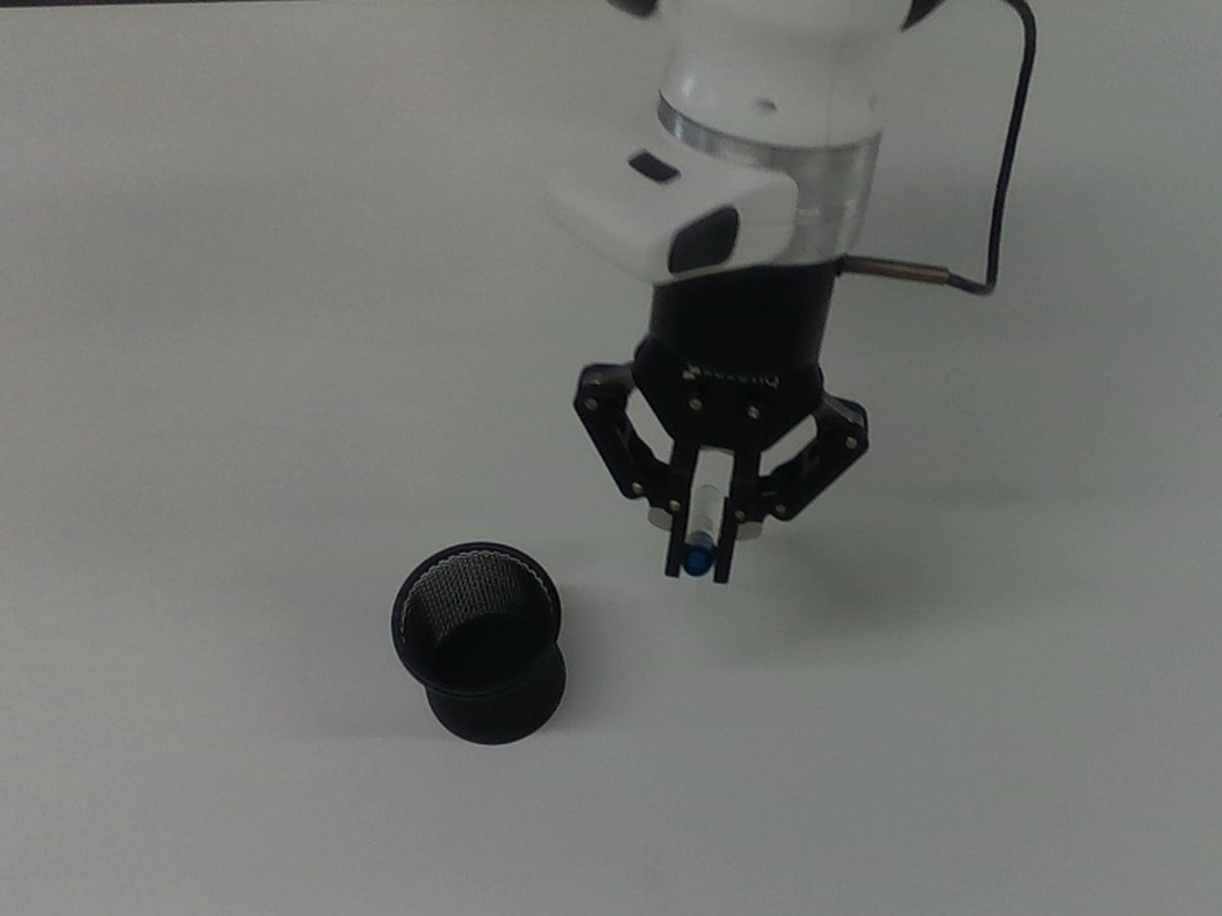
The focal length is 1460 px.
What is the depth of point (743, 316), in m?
0.581
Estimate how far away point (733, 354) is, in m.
0.590
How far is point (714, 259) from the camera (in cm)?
54.0
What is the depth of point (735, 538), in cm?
68.3
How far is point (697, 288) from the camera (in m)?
0.580
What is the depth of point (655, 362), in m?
0.625
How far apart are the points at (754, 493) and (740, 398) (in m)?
0.050
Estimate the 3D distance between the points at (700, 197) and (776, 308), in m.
0.069
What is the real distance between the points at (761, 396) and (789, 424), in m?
0.019
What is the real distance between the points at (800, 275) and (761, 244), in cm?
3.8
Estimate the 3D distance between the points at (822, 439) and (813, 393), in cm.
2.5
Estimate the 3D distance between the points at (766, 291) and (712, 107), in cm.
7.6
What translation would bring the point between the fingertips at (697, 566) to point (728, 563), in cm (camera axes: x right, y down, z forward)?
1.5, -0.2, -1.0
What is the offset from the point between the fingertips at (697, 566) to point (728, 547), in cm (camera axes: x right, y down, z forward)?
1.5, -1.0, -2.1
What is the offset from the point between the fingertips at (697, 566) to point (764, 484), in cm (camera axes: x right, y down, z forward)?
3.1, -3.8, -3.0
